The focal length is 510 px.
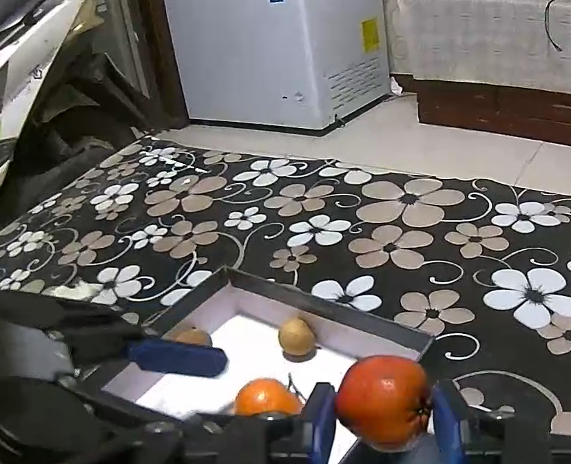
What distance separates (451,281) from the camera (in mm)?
376

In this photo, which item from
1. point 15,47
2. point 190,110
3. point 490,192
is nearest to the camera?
point 490,192

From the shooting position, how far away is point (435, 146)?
172.4cm

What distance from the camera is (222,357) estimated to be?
0.922 feet

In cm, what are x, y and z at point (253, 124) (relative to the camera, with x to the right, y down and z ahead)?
(-14.8, -47.2, 223.8)

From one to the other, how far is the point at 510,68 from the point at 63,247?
1527 mm

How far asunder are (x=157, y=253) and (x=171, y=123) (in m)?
1.969

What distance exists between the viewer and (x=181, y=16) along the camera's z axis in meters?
2.136

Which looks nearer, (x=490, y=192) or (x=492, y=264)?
(x=492, y=264)

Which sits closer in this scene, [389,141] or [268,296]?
[268,296]

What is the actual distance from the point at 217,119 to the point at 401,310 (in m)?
2.076

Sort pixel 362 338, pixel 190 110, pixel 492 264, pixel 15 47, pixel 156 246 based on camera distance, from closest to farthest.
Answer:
1. pixel 362 338
2. pixel 492 264
3. pixel 156 246
4. pixel 15 47
5. pixel 190 110

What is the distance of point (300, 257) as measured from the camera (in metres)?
0.447

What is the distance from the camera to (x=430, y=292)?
0.370 m

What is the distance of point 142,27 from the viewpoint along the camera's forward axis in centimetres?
226.4

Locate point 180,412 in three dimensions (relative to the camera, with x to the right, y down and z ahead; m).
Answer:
(-0.072, 0.115, 0.315)

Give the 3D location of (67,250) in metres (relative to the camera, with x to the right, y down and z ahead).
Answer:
(-0.255, 0.018, 0.556)

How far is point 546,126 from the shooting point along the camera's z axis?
61.93 inches

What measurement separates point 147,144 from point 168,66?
1654mm

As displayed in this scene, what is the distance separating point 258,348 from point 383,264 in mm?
129

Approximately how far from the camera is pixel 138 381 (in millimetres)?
331

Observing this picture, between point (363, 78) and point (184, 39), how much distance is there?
834mm
